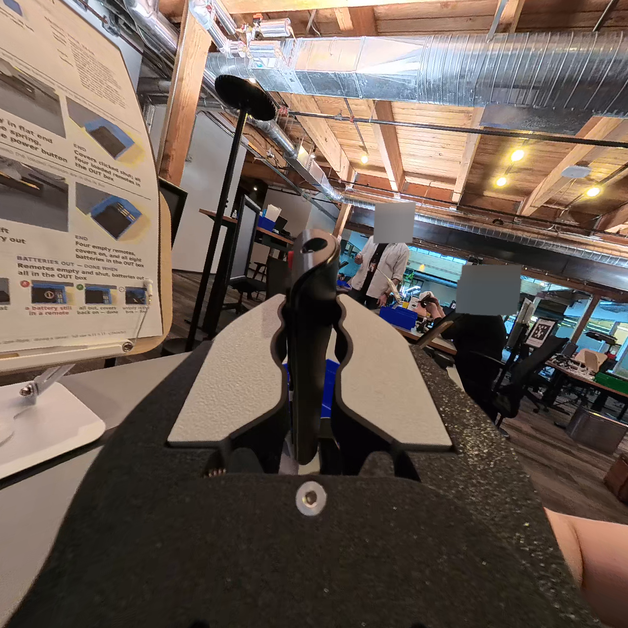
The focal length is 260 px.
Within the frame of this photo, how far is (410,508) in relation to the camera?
0.048 m

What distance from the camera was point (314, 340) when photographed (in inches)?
4.88

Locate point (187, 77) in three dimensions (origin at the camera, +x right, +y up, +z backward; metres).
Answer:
(-1.152, 2.165, -2.407)

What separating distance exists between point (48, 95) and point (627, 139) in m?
4.829

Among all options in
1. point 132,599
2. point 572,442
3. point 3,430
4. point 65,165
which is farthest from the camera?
point 572,442

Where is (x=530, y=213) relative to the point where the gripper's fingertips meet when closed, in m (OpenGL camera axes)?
(3.956, 1.822, -4.664)

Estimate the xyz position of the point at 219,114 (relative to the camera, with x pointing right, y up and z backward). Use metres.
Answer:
(-1.657, 3.482, -4.610)

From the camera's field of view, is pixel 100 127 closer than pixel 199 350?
No

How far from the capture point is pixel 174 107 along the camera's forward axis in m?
2.445

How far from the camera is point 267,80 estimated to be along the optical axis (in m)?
2.700

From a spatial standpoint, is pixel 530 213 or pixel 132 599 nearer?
pixel 132 599

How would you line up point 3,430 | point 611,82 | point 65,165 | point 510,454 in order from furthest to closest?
1. point 611,82
2. point 3,430
3. point 65,165
4. point 510,454

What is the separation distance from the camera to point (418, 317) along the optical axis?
266.7 centimetres

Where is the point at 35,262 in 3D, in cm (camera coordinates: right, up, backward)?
(-26.7, 5.0, -25.3)

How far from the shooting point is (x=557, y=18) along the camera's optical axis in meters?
2.120

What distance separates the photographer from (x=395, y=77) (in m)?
2.102

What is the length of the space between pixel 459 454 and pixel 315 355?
7.6 centimetres

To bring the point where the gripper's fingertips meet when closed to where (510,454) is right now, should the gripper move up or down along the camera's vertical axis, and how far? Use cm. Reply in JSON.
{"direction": "down", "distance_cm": 4.1}

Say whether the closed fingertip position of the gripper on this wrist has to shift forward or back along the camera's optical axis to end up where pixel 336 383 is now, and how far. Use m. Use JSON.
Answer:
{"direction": "back", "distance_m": 0.066}

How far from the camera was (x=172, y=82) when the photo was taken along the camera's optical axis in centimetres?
242.5

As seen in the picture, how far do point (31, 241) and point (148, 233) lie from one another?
11.9cm

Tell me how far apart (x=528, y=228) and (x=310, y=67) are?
485.6 cm

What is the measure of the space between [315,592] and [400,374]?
56mm

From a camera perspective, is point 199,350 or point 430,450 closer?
point 430,450

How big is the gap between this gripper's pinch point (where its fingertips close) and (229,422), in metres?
0.088

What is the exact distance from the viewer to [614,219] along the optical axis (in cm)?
424.0

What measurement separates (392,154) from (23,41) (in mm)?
5173
